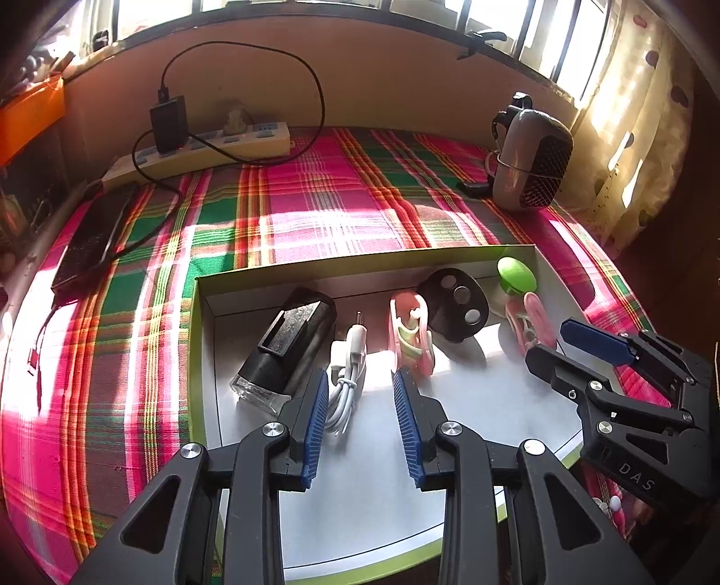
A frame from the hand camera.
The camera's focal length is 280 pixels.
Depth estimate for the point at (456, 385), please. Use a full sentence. The point at (456, 385) is at a depth of 0.150 m.
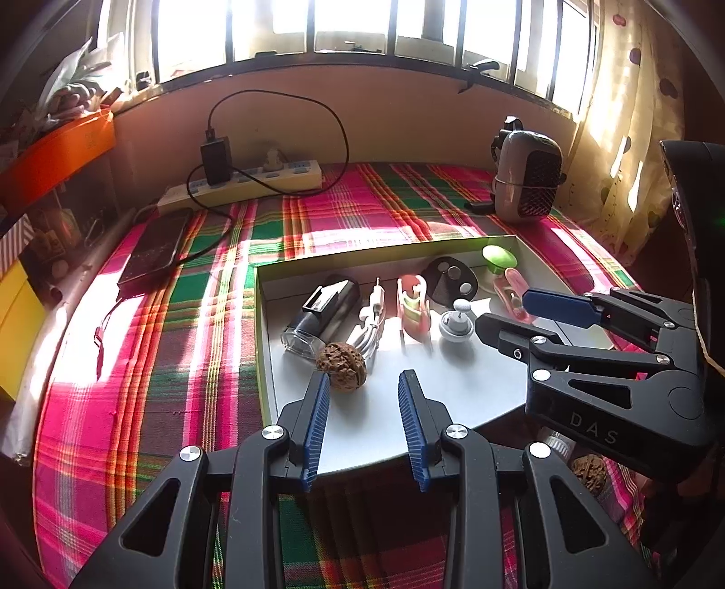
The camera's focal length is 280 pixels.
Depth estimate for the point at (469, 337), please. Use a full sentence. The point at (469, 337) is at a depth of 0.185 m.
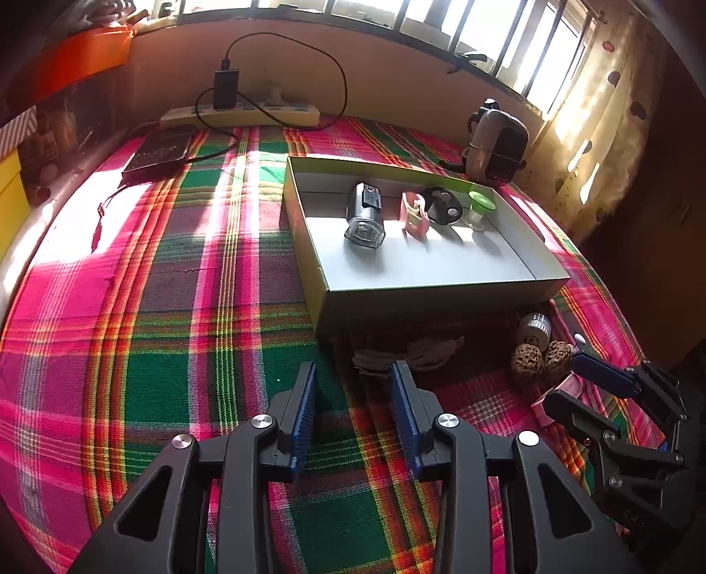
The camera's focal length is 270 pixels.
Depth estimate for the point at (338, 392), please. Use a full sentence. The point at (338, 392) is at a depth of 0.128 m.
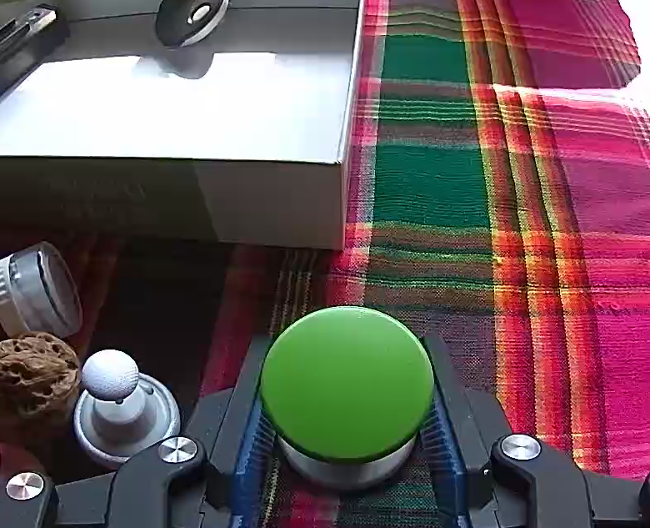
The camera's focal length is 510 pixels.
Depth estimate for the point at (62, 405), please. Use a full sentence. The point at (62, 405) is at a depth of 0.108 m.
